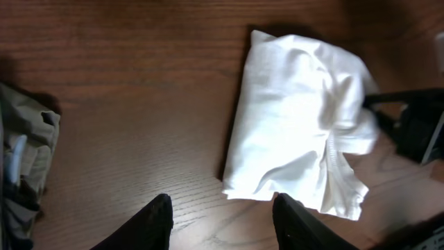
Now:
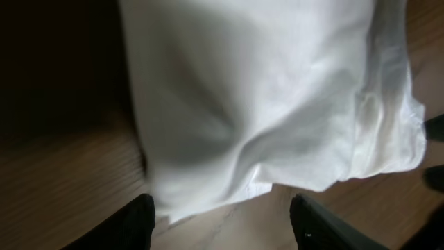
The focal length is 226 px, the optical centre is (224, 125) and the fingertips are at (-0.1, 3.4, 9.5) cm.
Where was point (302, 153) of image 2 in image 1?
[290, 180]
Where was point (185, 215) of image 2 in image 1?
[233, 198]
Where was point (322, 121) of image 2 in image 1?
[301, 169]
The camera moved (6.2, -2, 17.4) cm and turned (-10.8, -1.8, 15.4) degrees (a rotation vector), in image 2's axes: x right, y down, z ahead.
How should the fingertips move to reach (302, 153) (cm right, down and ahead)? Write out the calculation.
Same point in image 1: (290, 180)
Lens distortion: small, but the point shifts too little to triangulate reliably
Depth by eye ≈ 13.2 cm
Right of the camera = (x - centre x) × depth / focal length = (302 - 224) × 13.2 / 226 = 4.6 cm
Down from the camera = (y - centre y) × depth / focal length = (153 - 125) × 13.2 / 226 = 1.6 cm
Offset = (right, down, depth) - fingertips = (4.6, 1.6, 13.2) - (-0.1, 3.4, 9.5) = (4.7, -1.8, 3.7) cm
Would closing now pinch that exact spot? no
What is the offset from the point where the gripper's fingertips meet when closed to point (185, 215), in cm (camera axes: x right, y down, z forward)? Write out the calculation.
Same point in image 1: (233, 198)
Lens distortion: small
Corrected for the turn = (233, 198) rotated by (10.8, 1.8, -15.4) degrees = (252, 148)
Shift in x = 252 - 185 = 67 px
Pixels from centre = 252 - 224 = 28 px
Depth = (focal length × move right - pixels from centre × move ahead) / shift = (226 × 6.2 - 28 × 17.4) / 67 = (1401.2 - 487.2) / 67 = 914 / 67 = 13.6 cm
Right of the camera = (x - centre x) × depth / focal length = (185 - 224) × 13.6 / 226 = -2.3 cm
Down from the camera = (y - centre y) × depth / focal length = (215 - 125) × 13.6 / 226 = 5.4 cm
Offset = (right, down, depth) - fingertips = (-2.3, 5.4, 13.6) - (-0.1, 3.4, 9.5) = (-2.2, 2.0, 4.1) cm
Would closing now pinch that exact spot? no
